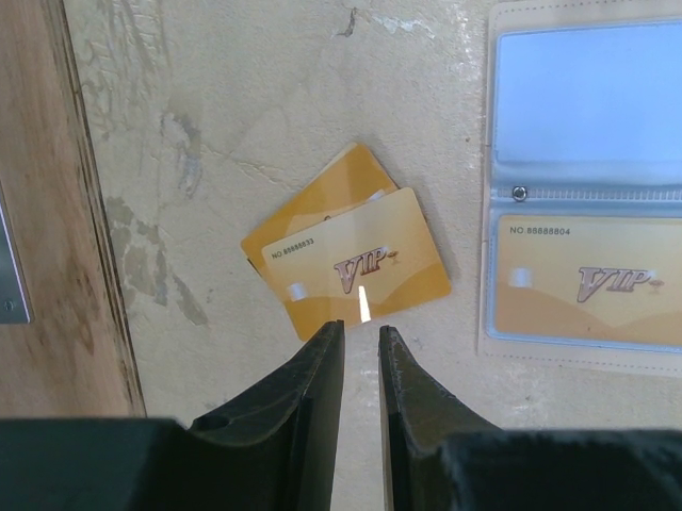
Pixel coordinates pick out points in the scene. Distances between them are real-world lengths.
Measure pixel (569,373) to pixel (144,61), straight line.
270 mm

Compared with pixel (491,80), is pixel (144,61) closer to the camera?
No

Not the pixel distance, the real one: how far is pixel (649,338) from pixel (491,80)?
130 mm

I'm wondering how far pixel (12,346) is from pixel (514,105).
335 mm

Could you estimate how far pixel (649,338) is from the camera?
183 mm

